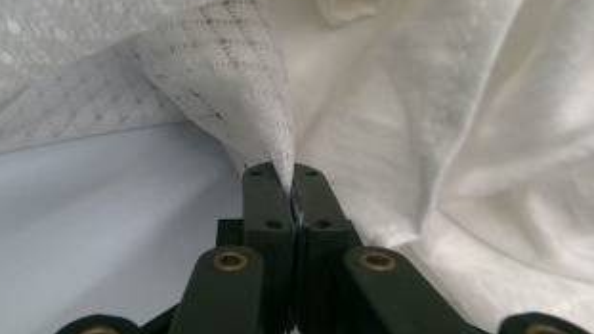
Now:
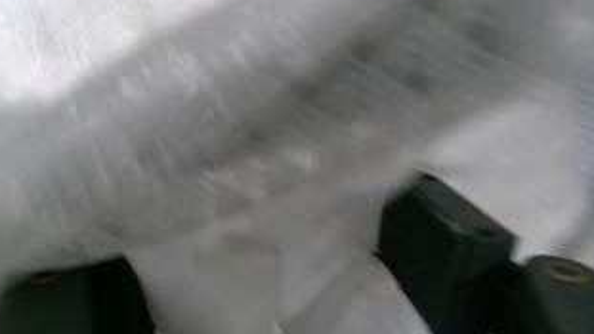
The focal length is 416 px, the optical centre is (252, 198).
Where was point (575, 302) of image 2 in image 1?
on the gripper
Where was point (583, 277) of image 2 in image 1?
on the gripper
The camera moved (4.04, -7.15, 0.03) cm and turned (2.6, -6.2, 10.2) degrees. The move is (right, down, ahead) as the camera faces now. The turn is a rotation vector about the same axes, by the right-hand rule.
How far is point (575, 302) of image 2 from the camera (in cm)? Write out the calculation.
In image 1: it moves with the camera, so can't triangulate
Depth ~ 6.5 cm
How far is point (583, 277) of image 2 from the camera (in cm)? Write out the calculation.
In image 1: it moves with the camera, so can't triangulate
Depth ~ 7.1 cm
